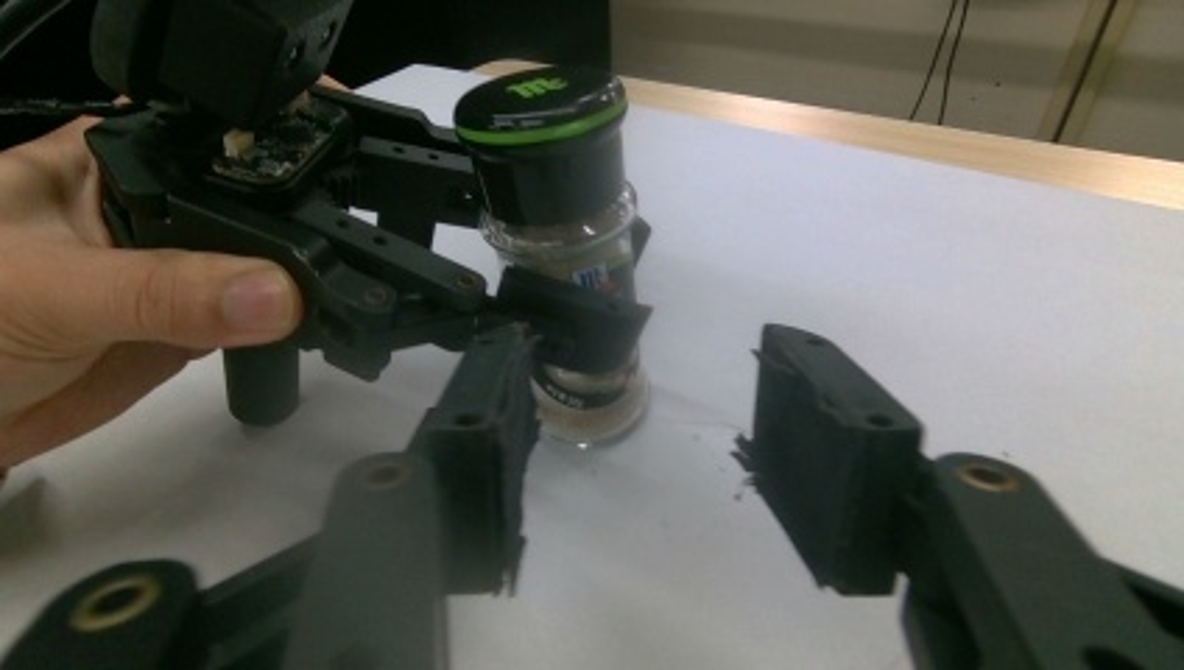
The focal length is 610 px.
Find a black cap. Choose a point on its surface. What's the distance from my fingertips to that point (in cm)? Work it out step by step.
Where the fingertips would meet: at (639, 369), depth ≈ 11.2 cm
Black cap: at (537, 118), depth ≈ 12.9 cm
Forward = object depth − fingertip depth = 12.9 − 11.2 = 1.7 cm
Right of the fingertips ≈ -2.0 cm
Down from the fingertips ≈ -5.2 cm
Distance = √(forward² + right² + down²) = √(1.7² + (-2.0)² + (-5.2)²) = 5.8 cm
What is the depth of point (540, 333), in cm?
15.5
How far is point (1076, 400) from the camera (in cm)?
19.0
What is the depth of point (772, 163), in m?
0.333
